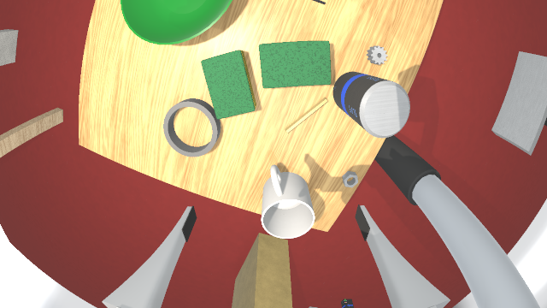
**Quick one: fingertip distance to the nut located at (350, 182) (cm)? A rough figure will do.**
32

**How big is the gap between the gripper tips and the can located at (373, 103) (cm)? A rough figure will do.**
17

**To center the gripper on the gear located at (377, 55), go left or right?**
right

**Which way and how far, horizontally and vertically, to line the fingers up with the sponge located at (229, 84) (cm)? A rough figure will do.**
left 6, up 3

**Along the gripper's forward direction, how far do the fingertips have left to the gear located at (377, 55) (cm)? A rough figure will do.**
25

